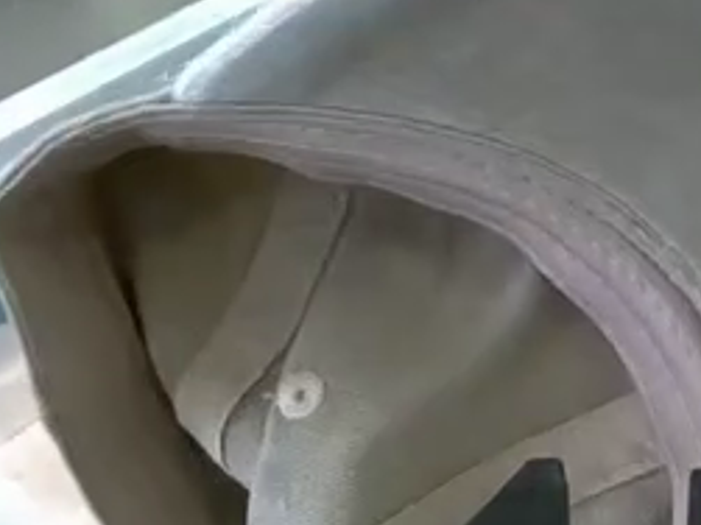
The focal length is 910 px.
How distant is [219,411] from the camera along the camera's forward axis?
192 millimetres

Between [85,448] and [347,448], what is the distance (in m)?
0.055

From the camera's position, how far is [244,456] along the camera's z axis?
19.0 centimetres

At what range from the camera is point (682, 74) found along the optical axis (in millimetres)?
145

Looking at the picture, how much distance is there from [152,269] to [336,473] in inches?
2.15

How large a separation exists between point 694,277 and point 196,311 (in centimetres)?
10.1

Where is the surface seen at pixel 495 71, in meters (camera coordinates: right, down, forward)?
(0.025, -0.032, 0.152)

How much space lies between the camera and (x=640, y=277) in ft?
0.482

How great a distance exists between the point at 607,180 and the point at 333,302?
6.3cm

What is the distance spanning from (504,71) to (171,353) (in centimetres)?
9.1

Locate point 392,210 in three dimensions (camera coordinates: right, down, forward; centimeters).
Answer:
(0.9, -1.0, 18.2)

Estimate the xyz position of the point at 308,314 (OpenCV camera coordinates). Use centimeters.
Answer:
(-0.7, 1.1, 18.7)

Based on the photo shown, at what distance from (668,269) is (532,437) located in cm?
5.3

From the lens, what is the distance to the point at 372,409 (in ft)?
0.588

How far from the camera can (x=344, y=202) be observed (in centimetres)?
18.3

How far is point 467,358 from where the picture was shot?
0.176 meters

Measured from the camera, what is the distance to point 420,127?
0.154 m

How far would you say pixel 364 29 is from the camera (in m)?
0.152
